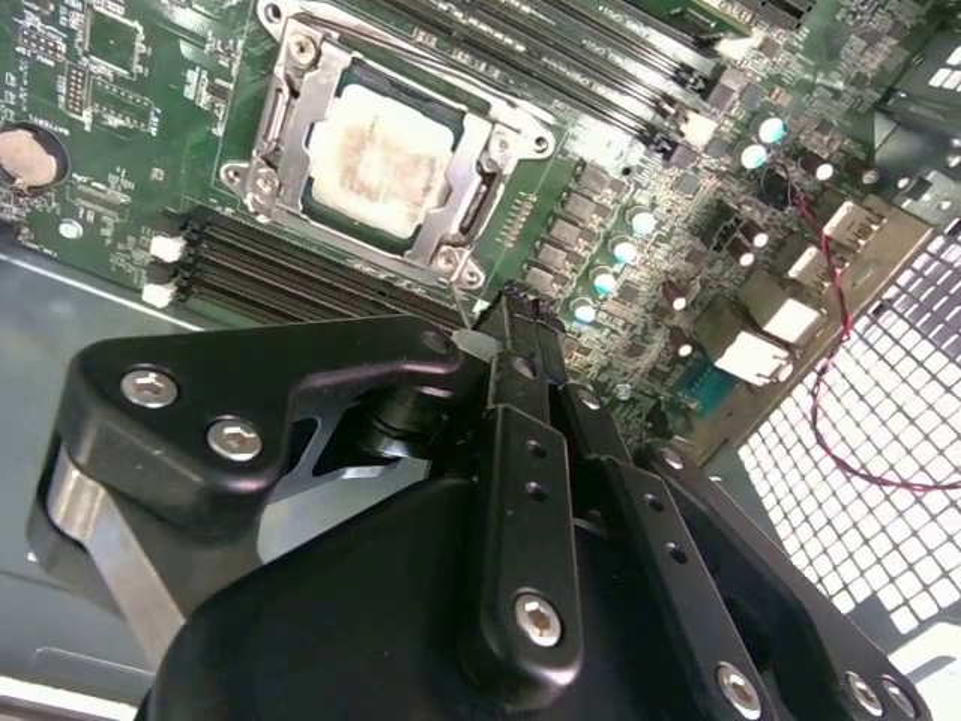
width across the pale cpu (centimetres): 4.6
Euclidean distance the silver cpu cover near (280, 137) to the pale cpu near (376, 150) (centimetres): 3.3
